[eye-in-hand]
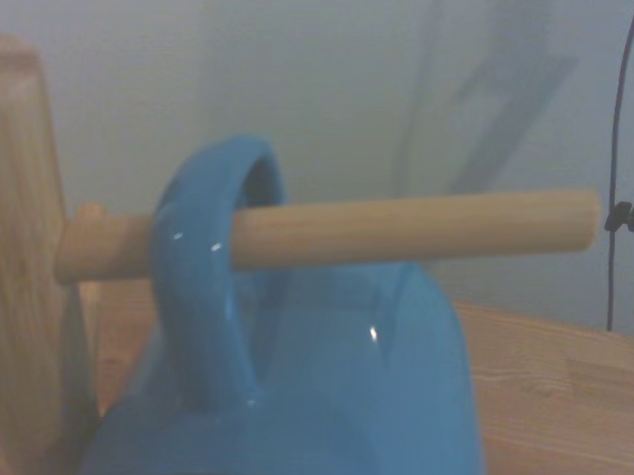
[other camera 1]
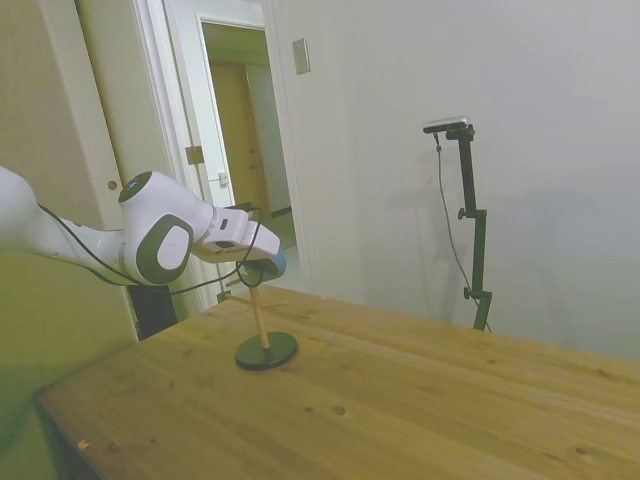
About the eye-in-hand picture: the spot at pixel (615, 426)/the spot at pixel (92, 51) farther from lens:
spot at pixel (92, 51)
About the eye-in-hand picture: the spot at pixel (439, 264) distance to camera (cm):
88.5
